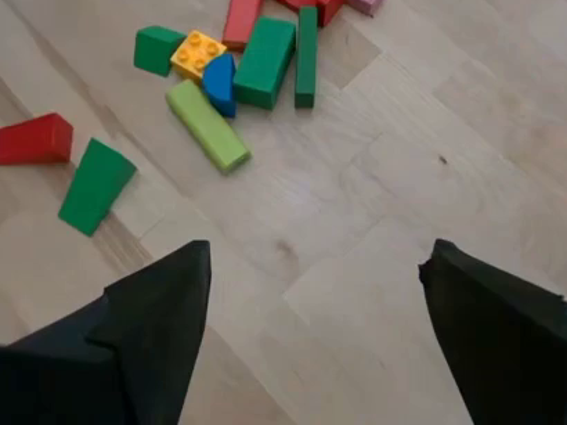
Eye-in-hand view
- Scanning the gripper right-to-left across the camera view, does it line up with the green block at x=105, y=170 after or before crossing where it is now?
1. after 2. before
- 1
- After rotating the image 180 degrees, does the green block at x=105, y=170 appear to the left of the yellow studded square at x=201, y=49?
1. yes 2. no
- 2
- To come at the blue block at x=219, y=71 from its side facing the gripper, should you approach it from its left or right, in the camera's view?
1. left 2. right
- 2
